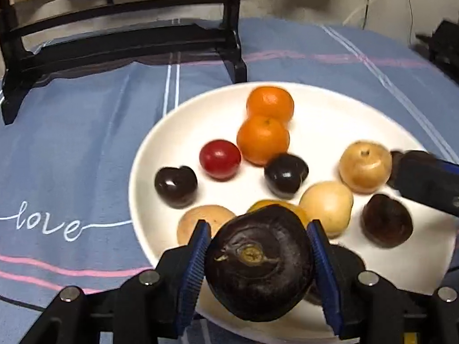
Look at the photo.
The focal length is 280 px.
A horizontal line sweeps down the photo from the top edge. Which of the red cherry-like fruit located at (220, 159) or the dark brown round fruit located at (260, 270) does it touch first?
the red cherry-like fruit

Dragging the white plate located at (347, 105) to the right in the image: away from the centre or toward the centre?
away from the centre

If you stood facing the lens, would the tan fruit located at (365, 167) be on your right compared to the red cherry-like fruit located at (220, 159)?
no

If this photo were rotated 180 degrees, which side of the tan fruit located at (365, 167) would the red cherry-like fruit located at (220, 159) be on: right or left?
right

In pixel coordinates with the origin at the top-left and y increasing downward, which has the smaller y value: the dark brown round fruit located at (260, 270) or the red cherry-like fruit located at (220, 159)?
the red cherry-like fruit

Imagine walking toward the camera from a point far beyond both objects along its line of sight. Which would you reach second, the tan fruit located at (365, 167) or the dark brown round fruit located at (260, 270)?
the dark brown round fruit

